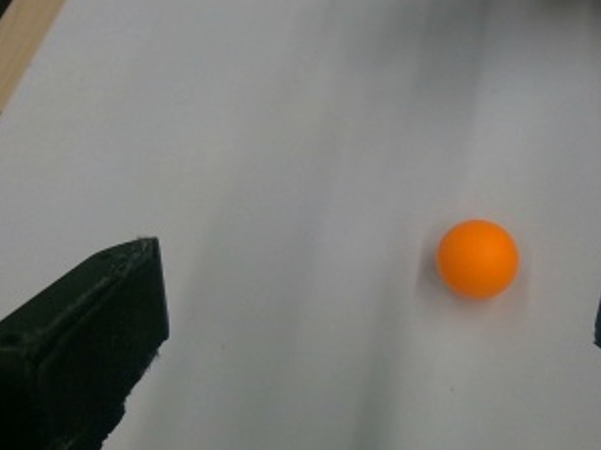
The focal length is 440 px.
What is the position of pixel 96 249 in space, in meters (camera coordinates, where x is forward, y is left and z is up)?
(0.307, 0.134, -0.016)

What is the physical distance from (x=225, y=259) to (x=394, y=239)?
0.105 m

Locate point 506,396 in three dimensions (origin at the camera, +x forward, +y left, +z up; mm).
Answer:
(211, -102, -85)

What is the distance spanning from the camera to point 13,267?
1.045 feet

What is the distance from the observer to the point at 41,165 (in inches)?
13.74

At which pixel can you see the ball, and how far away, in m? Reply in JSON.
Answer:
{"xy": [477, 259], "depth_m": 0.207}

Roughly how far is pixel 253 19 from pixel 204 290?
0.220 m

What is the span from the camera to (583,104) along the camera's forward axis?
10.16 inches

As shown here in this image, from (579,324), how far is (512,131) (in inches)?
4.78

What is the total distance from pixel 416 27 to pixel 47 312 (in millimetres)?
318

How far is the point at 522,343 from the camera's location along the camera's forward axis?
21.8 centimetres

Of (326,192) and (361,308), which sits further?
(326,192)

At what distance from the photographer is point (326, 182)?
0.283 m

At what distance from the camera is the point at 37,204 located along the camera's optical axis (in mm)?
335

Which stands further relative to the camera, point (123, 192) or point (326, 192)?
point (123, 192)

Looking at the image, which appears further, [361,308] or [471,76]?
[471,76]

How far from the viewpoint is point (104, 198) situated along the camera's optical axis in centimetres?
32.3

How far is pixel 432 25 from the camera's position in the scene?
0.310 metres
